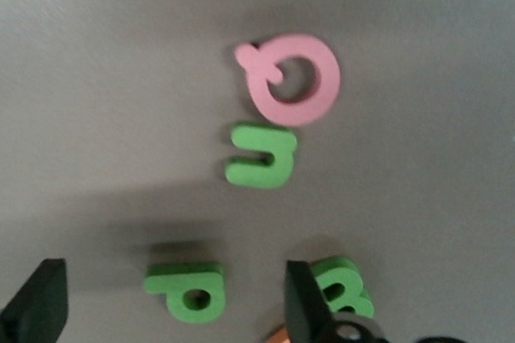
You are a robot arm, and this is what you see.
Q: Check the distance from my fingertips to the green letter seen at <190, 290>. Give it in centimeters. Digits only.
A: 3.3
